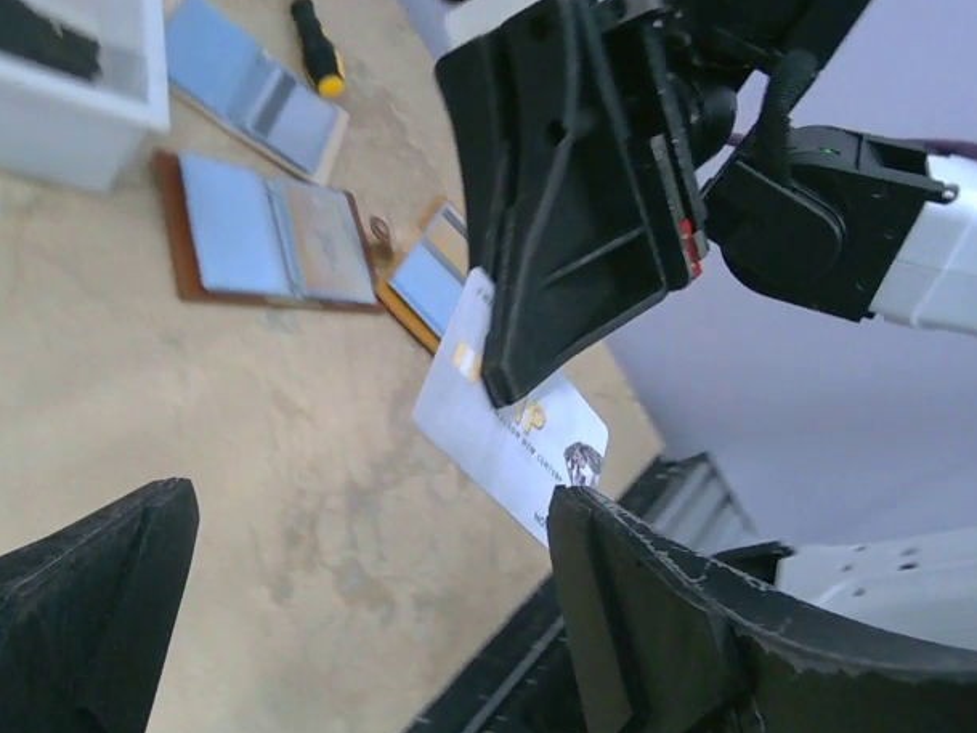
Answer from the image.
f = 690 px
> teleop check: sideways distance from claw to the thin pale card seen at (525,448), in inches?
About 1.7 inches right.
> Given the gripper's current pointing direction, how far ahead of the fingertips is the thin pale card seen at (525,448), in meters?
That'd be 0.042 meters.
